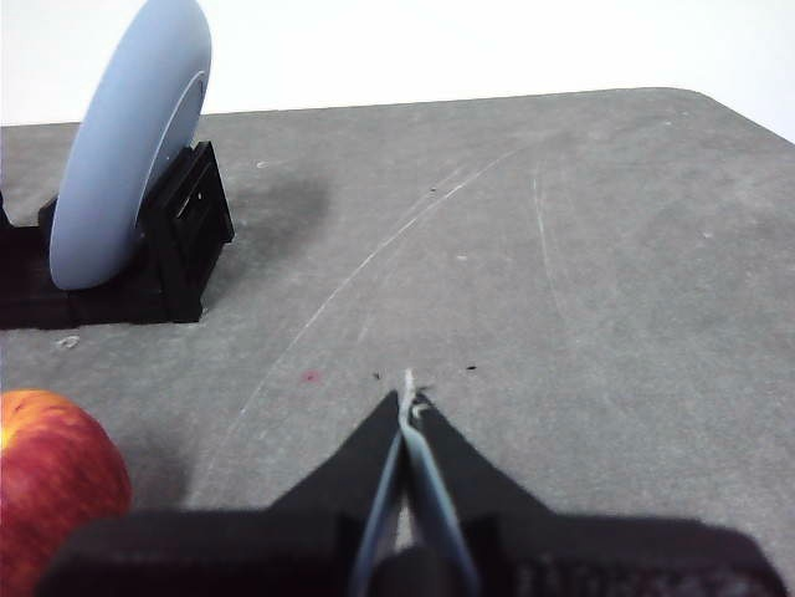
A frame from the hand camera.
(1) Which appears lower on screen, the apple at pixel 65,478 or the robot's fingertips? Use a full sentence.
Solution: The apple at pixel 65,478 is lower in the image.
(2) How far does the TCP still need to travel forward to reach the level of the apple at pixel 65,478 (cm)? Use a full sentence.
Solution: Along the tool axis, the apple at pixel 65,478 sits beyond the tool tip by 4.2 cm.
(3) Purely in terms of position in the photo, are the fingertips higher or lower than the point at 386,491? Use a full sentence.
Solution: In the photo, the fingertips appear higher than the point at 386,491.
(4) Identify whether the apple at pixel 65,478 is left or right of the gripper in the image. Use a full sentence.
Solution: To line up with the apple at pixel 65,478, the gripper must shift left.
